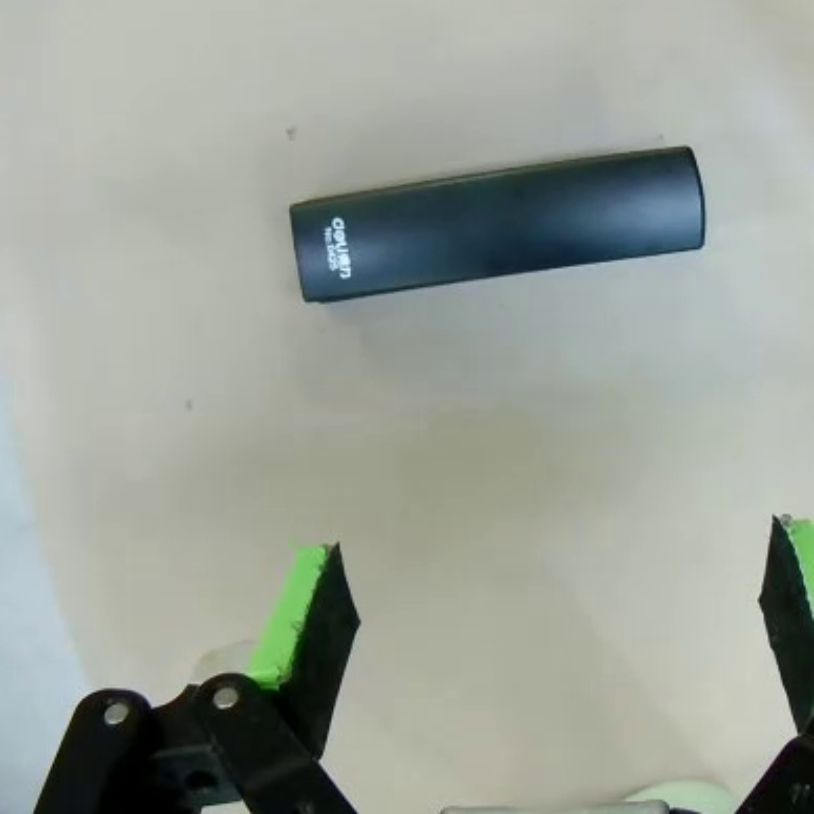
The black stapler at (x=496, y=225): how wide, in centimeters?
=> roughly 2.7 centimeters
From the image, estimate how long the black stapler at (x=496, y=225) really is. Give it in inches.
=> I'd say 4.4 inches.
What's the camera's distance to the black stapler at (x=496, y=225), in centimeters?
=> 19.4 centimeters, roughly.
